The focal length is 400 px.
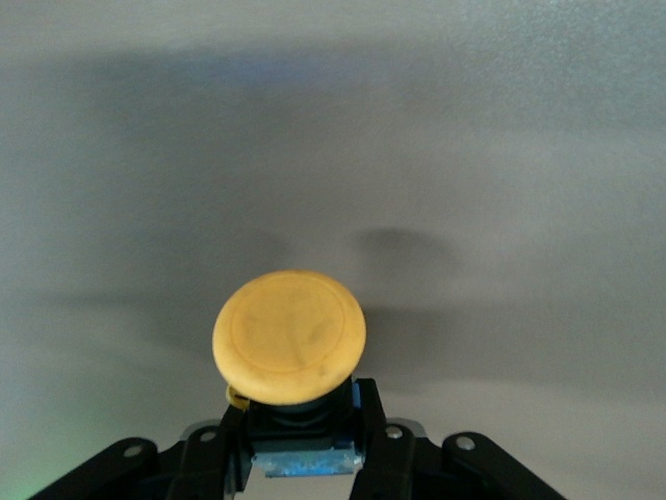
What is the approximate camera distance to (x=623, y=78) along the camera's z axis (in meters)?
0.12

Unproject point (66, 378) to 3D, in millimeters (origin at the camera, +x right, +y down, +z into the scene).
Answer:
(-157, 74, 232)

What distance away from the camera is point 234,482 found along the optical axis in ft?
0.39

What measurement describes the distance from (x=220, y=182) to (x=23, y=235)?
0.11 meters

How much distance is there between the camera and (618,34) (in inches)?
4.49

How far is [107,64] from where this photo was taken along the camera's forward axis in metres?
0.14

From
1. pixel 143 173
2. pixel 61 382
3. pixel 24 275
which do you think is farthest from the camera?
pixel 61 382

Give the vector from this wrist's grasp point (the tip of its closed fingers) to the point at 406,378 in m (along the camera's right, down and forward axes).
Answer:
(0.044, -0.001, 0.023)

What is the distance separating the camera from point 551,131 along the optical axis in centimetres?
12.8

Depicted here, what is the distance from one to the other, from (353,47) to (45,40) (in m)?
0.11

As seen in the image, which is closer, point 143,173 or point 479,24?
point 479,24

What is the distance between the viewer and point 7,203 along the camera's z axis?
18.1 cm

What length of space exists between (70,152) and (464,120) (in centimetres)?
15.4

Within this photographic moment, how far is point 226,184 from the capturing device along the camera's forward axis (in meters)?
0.16

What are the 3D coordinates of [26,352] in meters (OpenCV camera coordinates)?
(-0.176, 0.058, 0.228)

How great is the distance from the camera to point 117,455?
0.10m

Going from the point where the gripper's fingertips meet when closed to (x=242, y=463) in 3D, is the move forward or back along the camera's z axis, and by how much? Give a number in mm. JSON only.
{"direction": "back", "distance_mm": 39}

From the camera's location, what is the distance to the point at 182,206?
0.17 m

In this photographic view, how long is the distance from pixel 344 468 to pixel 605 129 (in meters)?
0.14

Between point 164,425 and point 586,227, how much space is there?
239mm

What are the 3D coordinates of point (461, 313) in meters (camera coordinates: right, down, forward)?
(0.052, 0.025, 0.165)

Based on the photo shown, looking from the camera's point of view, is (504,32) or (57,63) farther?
(57,63)

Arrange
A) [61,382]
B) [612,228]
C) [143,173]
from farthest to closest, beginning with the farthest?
[61,382], [143,173], [612,228]

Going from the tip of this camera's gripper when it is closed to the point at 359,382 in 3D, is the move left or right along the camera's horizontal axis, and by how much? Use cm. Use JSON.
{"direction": "right", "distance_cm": 2.0}

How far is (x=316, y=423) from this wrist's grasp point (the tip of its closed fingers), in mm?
44

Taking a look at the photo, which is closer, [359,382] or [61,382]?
[359,382]

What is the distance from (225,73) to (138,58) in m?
0.03
